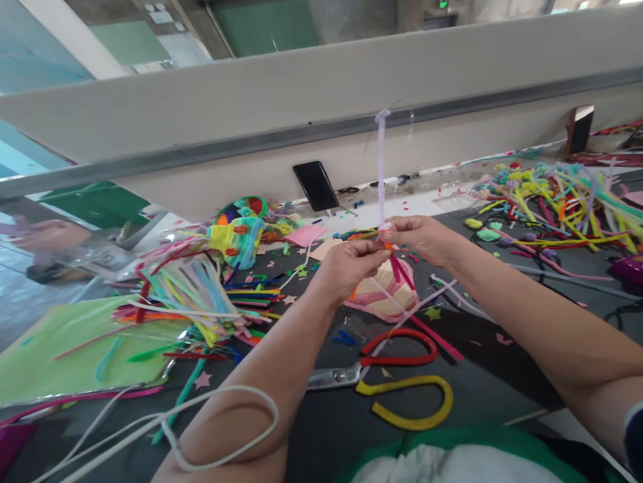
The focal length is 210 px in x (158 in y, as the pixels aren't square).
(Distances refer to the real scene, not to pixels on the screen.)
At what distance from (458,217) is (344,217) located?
30.2 centimetres

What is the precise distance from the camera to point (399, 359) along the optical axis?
0.27m

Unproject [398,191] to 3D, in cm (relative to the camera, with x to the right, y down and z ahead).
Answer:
(24.0, -20.8, 63.0)

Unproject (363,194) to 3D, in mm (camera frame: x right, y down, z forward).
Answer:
(138, -199, 669)

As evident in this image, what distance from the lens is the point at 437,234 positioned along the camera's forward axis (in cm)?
22.5

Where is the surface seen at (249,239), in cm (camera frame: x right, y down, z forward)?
(-15.4, -0.7, 52.7)

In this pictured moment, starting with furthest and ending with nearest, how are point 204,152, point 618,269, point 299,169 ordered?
point 299,169 → point 204,152 → point 618,269

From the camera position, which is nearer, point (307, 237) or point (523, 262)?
point (523, 262)

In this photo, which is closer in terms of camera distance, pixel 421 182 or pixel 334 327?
pixel 334 327

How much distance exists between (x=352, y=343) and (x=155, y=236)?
73.6 cm

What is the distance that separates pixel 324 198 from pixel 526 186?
0.51 metres

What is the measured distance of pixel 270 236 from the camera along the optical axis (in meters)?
0.57

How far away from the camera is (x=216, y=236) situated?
581mm

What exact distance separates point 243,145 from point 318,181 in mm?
185

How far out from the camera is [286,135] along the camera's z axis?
18.38 inches

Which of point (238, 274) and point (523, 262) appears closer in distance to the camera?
point (523, 262)

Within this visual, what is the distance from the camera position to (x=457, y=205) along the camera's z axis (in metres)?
0.50

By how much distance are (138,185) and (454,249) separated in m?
0.68

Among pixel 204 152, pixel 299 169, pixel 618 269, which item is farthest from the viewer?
pixel 299 169

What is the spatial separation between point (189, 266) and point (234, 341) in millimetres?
283

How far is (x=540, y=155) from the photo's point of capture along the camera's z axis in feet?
1.87

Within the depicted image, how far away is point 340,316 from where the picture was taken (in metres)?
0.36

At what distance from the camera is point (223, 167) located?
55.0 cm
